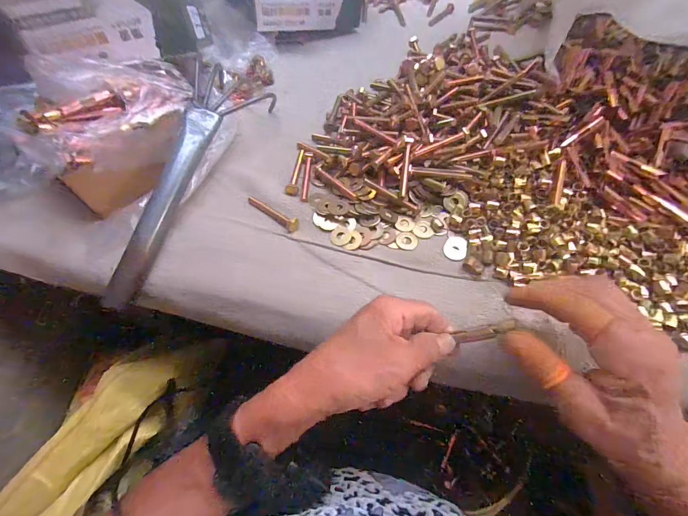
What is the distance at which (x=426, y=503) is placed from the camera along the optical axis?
0.28m

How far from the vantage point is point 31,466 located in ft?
1.28

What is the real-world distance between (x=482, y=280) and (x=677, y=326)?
14.8 centimetres

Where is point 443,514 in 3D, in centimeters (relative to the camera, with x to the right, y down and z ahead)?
(8.1, 20.9, 26.5)

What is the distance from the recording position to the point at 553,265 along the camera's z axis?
0.935 feet

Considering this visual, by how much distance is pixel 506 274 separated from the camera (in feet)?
0.94

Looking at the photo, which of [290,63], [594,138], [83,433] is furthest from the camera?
[290,63]

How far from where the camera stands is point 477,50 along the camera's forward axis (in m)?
0.47

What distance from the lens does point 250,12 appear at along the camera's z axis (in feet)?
1.52

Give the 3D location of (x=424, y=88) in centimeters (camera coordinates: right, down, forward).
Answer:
(9.1, -19.2, 36.8)

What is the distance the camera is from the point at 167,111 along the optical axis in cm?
32.9

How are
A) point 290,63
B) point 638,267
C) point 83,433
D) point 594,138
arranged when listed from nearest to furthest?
point 638,267, point 594,138, point 83,433, point 290,63

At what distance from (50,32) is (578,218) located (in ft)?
1.73

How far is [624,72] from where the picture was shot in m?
0.35

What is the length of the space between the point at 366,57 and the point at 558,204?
0.37m

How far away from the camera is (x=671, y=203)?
0.30m

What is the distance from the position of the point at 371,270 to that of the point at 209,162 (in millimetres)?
223

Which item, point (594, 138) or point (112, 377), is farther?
point (112, 377)

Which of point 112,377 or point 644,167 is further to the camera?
point 112,377

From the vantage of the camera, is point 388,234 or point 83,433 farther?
point 83,433

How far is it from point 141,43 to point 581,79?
477 millimetres

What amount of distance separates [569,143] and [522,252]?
5.15 inches

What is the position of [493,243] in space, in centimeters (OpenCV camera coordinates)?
(13.9, -1.3, 30.3)
